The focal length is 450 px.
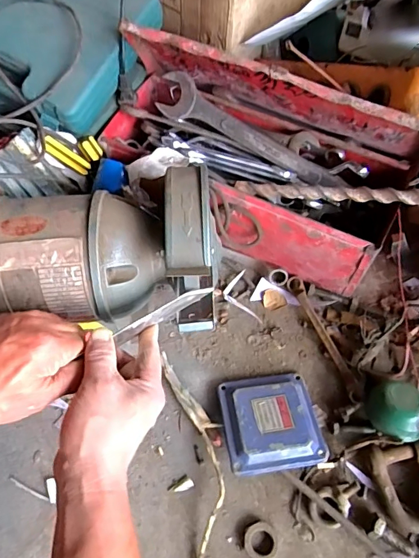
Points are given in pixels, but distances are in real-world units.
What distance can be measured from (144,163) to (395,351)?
1.285ft

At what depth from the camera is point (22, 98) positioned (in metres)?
0.567

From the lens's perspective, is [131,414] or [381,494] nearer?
[131,414]

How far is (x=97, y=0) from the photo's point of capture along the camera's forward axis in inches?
22.36

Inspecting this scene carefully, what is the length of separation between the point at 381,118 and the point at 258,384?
1.089ft

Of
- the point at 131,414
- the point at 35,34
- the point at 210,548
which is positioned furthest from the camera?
the point at 35,34

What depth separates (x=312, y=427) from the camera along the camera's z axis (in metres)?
0.511

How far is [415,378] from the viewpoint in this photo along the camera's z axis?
0.548 m

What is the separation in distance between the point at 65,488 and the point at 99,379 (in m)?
0.079

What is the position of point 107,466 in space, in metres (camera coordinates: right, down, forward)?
(-0.073, 0.134, 0.320)

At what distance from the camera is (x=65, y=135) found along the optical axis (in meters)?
0.574

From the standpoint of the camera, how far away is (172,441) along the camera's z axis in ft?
1.738

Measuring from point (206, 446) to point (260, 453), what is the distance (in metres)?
0.064

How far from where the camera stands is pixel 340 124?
0.561 metres

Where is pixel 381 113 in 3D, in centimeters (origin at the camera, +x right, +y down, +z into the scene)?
(18.1, -17.5, 46.9)

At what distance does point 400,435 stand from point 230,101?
0.476m

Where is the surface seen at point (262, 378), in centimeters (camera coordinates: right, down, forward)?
(6.5, 12.4, 55.5)

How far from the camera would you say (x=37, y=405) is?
34.6 cm

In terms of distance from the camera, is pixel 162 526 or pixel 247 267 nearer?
pixel 162 526

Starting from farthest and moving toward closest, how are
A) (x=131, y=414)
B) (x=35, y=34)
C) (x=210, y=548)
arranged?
(x=35, y=34), (x=210, y=548), (x=131, y=414)

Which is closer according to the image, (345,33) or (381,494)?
(381,494)

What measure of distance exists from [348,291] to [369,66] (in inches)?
11.04

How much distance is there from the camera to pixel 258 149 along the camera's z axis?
1.966 feet
